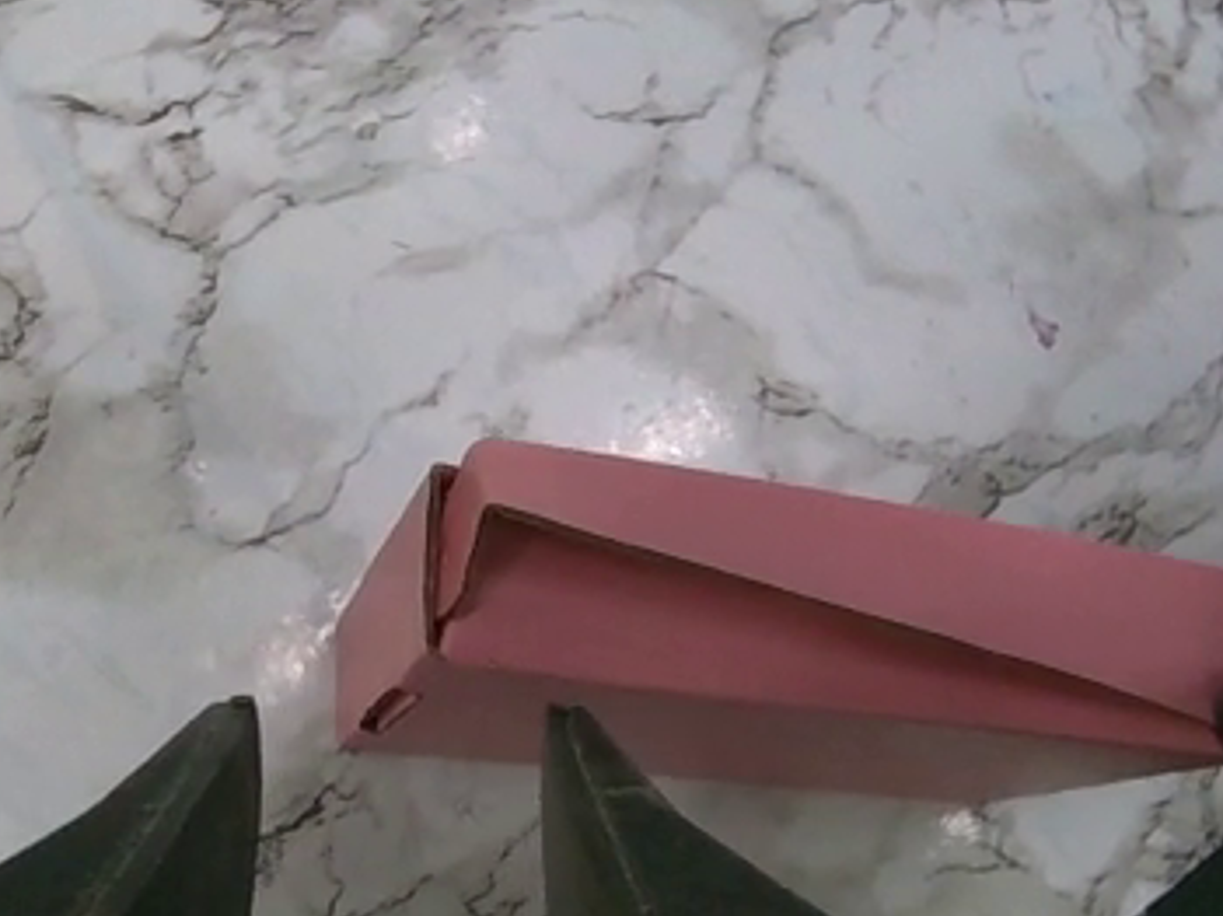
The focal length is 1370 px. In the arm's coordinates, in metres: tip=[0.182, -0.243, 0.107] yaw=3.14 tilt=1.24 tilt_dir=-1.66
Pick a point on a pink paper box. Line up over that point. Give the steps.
Pink paper box: at (763, 631)
Spot straight below the gripper: (294, 863)
Gap right in the image ≈ 0.051 m
Gap up in the image ≈ 0.020 m
Image right, in the arm's axes = (cos(yaw), sin(yaw)) = (cos(3.14), sin(3.14)) = (-1.000, 0.002)
Image up, in the arm's axes = (-sin(yaw), cos(yaw)) = (-0.002, -1.000)
Move = gap right * image right + gap up * image up = 0.051 * (-1.000, 0.002) + 0.020 * (-0.002, -1.000) = (-0.051, -0.020) m
Target = tip + move = (0.182, -0.243) + (-0.051, -0.020) = (0.131, -0.263) m
Length of the move = sqrt((-0.051)^2 + (-0.020)^2) = 0.055 m
Already lined up (within 0.02 m)? 0.055 >= 0.02, so no
